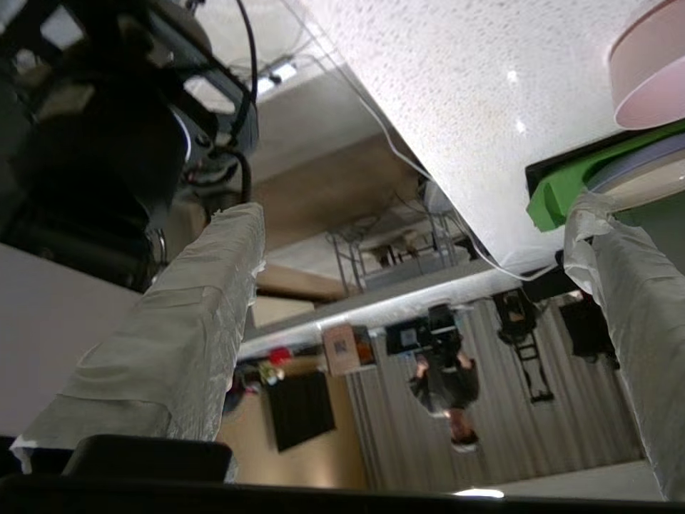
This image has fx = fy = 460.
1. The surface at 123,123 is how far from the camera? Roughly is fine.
approximately 298 mm
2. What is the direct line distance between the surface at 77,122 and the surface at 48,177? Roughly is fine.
approximately 38 mm
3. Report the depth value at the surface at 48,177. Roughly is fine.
approximately 268 mm
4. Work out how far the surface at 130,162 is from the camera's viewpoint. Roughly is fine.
approximately 293 mm
